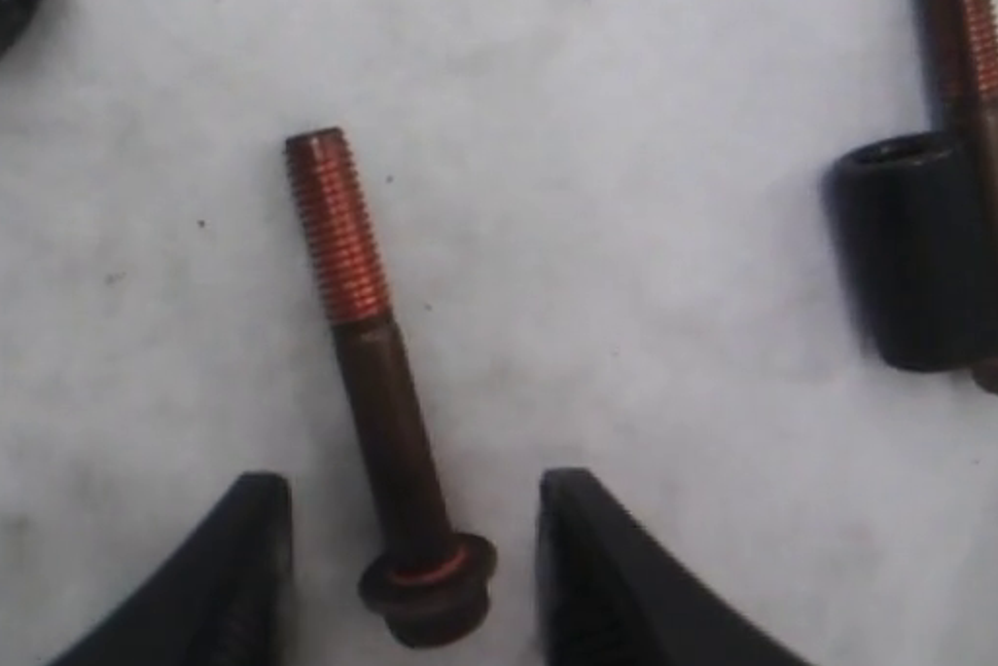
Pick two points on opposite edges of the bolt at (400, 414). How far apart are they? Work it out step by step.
Actual span ≈ 6.5 cm
Endpoints: (361, 186), (440, 644)
Span in pixels = √((440 - 361)² + (644 - 186)²) = 465 px
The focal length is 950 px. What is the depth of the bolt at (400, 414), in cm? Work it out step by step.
Distance from the camera = focal length × actual span / span in pixels = 950 × 6.5 / 465 = 13.3 cm
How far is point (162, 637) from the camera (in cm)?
7.9
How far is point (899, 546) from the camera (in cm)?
16.8
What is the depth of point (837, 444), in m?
0.162
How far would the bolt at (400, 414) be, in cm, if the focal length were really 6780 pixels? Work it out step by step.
Distance from the camera = focal length × actual span / span in pixels = 6780 × 6.5 / 465 = 94.8 cm
